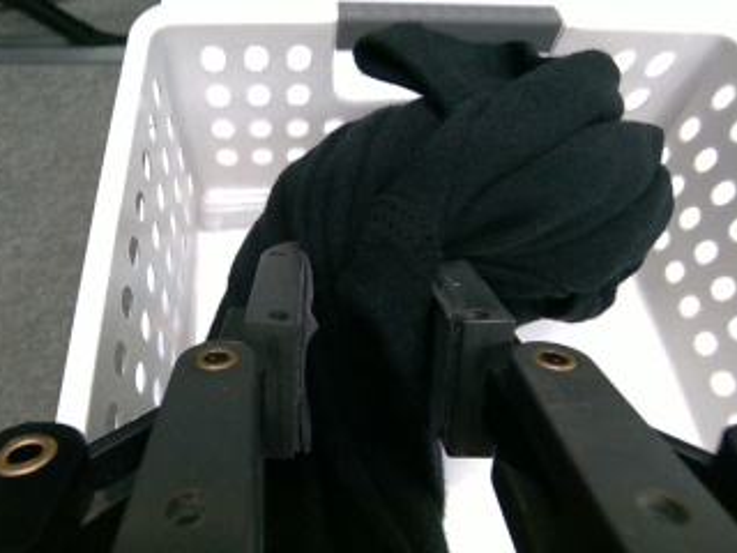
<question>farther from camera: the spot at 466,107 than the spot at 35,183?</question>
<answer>no</answer>
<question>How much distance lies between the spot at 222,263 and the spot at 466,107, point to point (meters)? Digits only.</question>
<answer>0.133</answer>
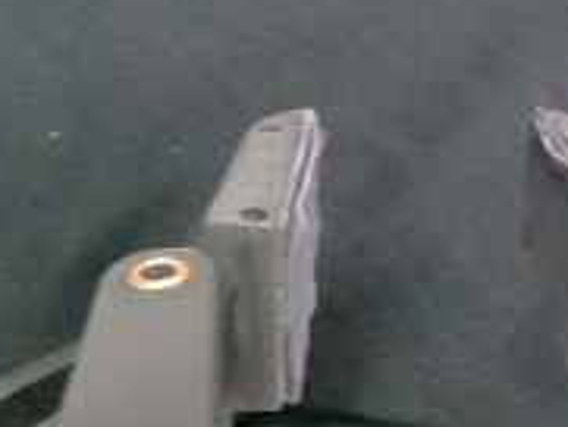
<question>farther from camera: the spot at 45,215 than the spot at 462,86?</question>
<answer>no</answer>
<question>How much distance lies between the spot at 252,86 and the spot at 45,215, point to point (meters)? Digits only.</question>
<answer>0.059</answer>
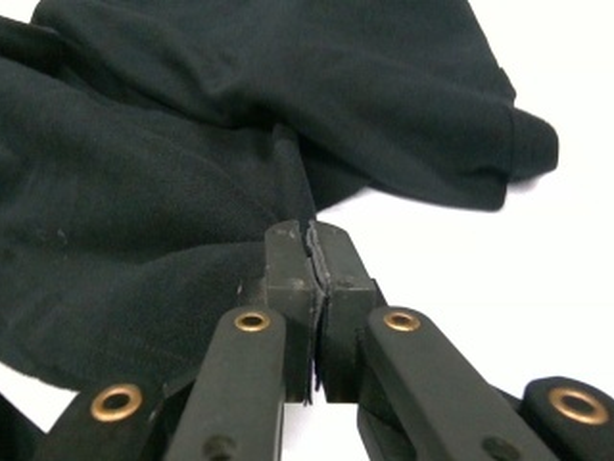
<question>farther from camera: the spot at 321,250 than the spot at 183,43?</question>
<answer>no</answer>
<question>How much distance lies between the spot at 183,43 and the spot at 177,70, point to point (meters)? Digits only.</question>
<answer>0.015</answer>
